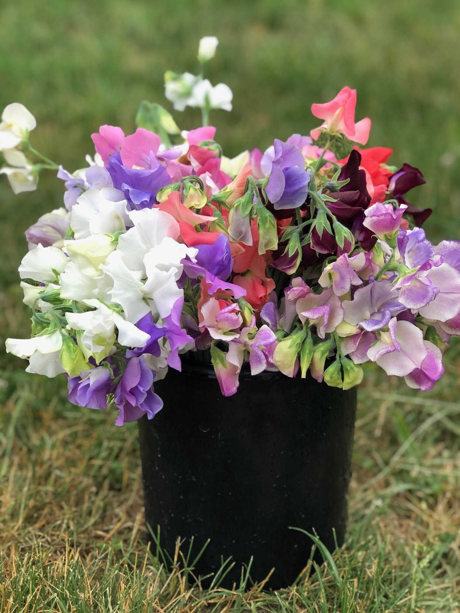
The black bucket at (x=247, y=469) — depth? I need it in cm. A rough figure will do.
77 centimetres

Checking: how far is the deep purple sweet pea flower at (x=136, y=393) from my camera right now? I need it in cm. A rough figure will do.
67 centimetres

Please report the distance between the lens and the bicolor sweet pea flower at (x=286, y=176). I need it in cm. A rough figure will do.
67 centimetres

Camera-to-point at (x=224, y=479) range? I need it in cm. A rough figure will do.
77 centimetres

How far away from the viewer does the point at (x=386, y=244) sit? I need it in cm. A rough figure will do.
68 centimetres

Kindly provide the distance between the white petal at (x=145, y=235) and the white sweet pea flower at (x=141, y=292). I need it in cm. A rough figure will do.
4 centimetres

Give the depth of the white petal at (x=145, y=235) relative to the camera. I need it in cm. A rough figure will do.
66 centimetres

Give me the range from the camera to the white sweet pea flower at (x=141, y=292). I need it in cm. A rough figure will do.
65 centimetres

